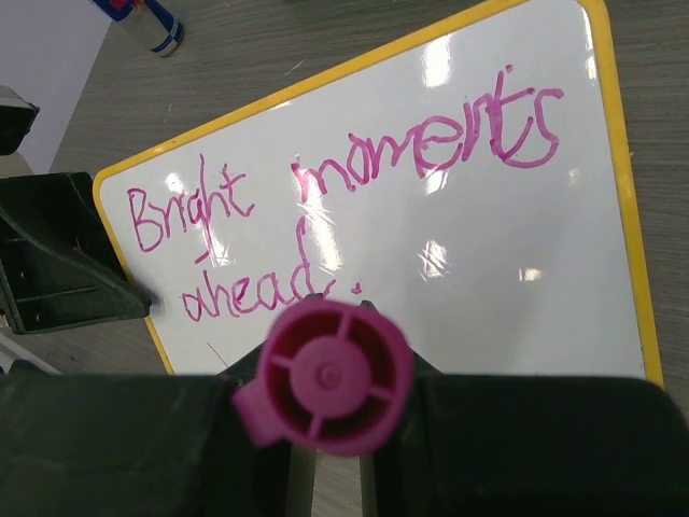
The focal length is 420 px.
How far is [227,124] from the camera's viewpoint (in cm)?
22.0

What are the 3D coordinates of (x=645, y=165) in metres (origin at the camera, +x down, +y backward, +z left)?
(-0.055, -0.247, -0.177)

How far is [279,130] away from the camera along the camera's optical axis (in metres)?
0.210

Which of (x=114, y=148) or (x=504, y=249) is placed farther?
(x=114, y=148)

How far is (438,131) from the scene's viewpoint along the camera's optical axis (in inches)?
7.10

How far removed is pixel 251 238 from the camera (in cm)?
23.8

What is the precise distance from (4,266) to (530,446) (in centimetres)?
32.1

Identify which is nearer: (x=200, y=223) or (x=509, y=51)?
(x=509, y=51)

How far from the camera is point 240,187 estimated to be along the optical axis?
230 mm

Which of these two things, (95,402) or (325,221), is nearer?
(95,402)

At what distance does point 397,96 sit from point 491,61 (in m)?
0.040

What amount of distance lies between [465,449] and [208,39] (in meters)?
0.579

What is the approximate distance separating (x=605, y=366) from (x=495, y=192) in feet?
0.298

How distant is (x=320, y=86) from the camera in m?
0.195

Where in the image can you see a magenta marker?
[323,377]

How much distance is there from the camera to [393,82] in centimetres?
18.1

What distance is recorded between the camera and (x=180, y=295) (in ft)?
0.908

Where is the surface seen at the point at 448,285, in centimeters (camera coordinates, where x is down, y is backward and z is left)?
(1.3, -20.0, -4.9)
